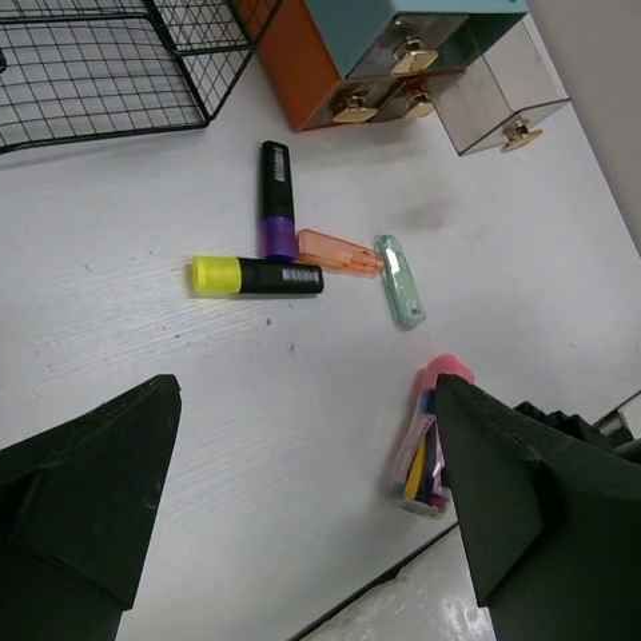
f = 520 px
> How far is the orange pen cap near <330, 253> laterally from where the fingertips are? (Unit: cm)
Right: 1.2 centimetres
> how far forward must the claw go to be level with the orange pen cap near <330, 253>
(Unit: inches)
About 9.3 inches
